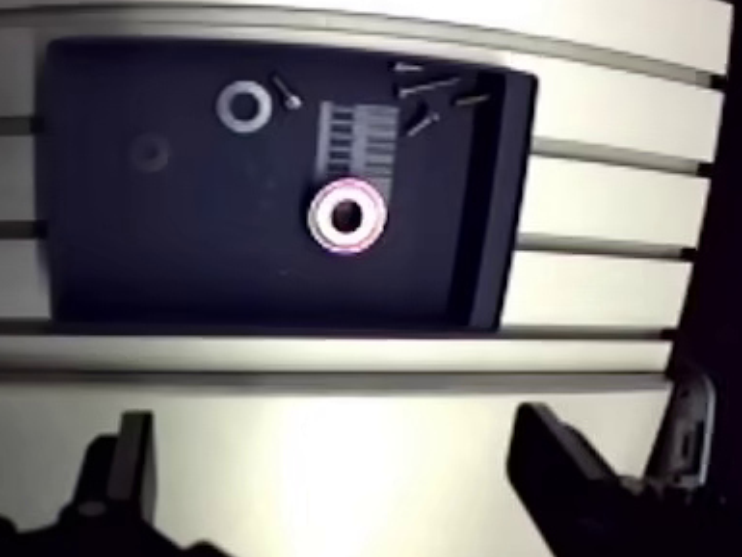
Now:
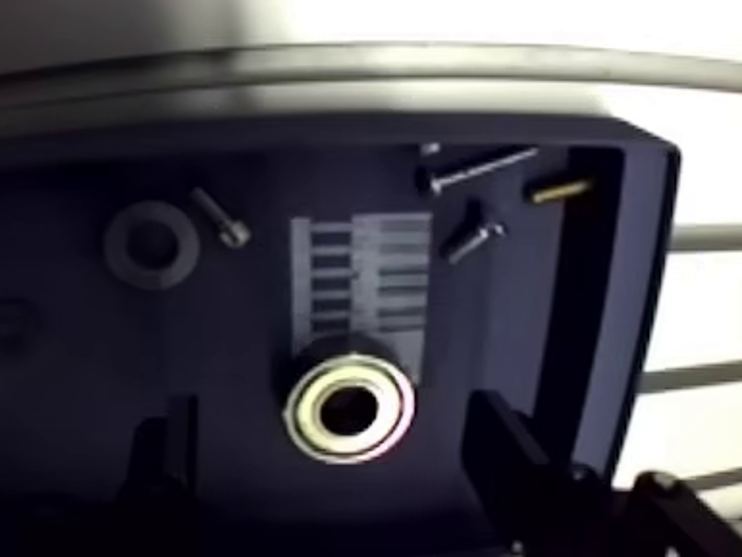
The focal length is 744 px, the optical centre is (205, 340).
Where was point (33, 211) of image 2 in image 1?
[180, 79]
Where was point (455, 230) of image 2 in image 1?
[412, 118]
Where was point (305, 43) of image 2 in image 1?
[338, 10]
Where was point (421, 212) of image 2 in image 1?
[393, 107]
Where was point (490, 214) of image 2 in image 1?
[431, 110]
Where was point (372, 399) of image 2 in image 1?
[360, 211]
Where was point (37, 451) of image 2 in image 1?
[150, 234]
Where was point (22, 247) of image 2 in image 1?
[169, 99]
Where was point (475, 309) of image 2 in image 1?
[421, 168]
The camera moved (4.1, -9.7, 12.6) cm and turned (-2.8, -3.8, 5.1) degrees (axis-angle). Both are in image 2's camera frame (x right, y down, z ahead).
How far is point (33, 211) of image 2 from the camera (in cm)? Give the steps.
In image 1: (180, 79)
Lens distortion: too large to triangulate
Depth by eye ≈ 17.8 cm
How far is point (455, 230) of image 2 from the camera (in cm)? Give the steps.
In image 1: (412, 118)
Lens distortion: too large to triangulate
Depth by eye ≈ 17.8 cm
